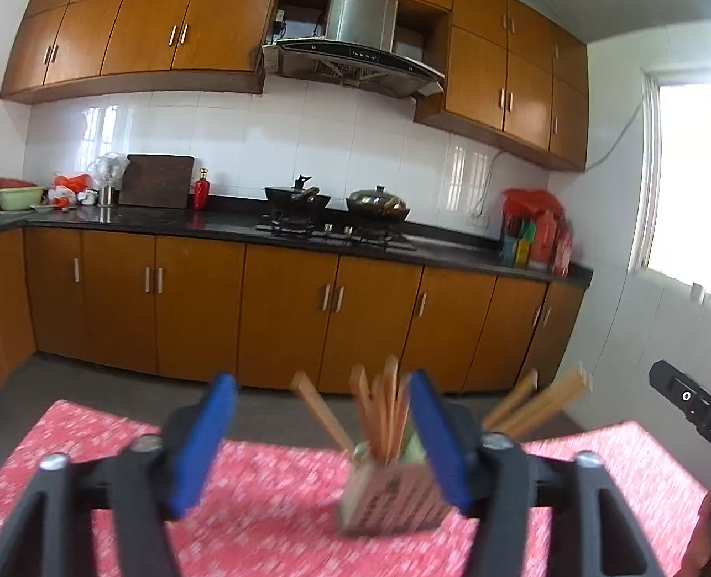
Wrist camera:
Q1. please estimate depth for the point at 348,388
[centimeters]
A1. Estimated at 161.3 cm.

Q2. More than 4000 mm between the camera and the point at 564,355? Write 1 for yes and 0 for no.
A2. 0

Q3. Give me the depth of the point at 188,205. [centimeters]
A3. Around 166.6 cm.

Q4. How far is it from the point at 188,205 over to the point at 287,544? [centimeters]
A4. roughly 177.5 cm

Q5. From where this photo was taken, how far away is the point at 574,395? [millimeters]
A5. I'd say 245 mm.

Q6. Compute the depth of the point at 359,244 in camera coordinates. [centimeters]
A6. Approximately 145.5 cm.

